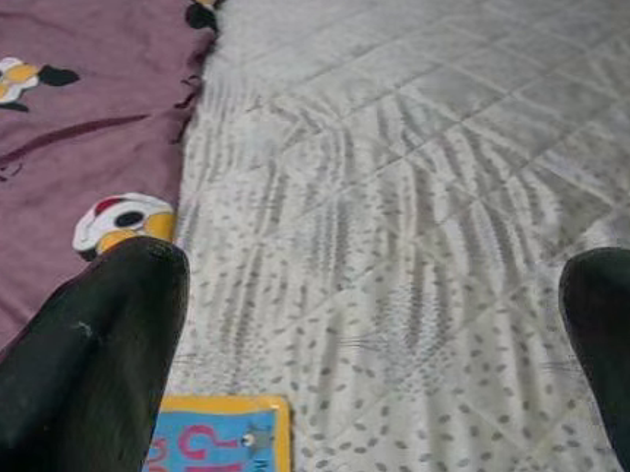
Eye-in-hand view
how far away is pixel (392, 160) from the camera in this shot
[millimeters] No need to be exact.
About 623 mm
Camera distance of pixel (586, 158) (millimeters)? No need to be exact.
About 623 mm
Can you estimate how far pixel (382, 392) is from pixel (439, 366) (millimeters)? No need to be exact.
About 49 mm
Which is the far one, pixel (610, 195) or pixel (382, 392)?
Pixel (610, 195)
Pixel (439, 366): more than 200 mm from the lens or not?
Yes
